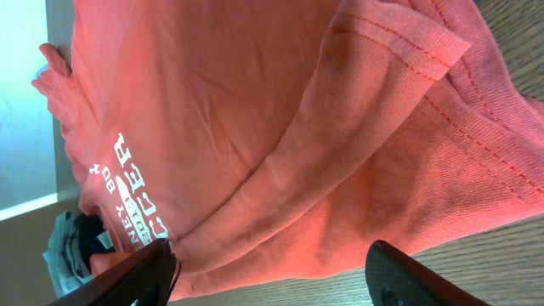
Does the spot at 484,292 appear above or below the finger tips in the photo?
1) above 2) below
2
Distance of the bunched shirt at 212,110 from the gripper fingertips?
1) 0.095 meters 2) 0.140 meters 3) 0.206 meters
2
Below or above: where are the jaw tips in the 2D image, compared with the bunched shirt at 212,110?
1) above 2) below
2
